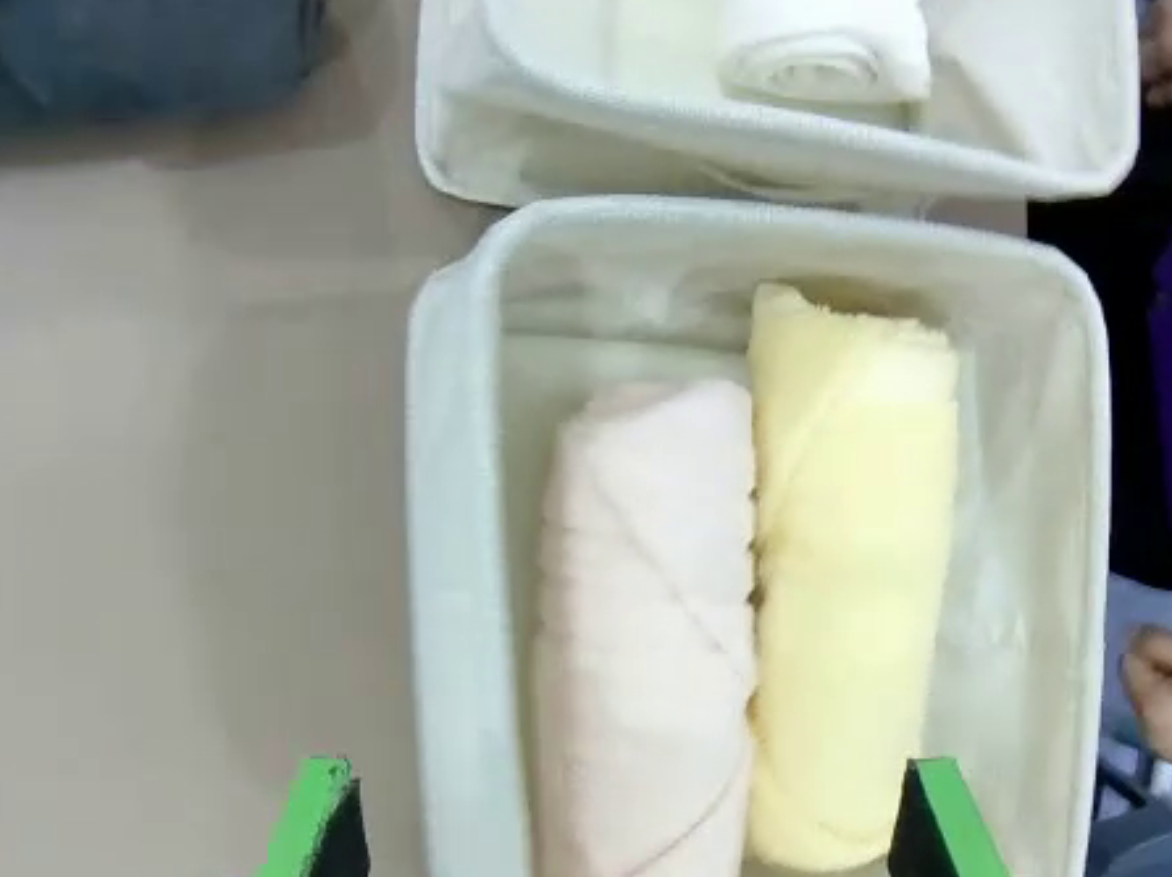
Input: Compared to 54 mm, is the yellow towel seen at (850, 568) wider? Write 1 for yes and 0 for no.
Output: 1
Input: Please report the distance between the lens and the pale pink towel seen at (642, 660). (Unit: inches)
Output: It's 13 in away.
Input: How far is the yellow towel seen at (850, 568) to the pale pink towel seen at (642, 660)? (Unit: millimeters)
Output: Around 79 mm, point to point.
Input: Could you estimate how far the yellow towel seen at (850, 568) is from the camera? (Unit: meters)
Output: 0.33 m from the camera.
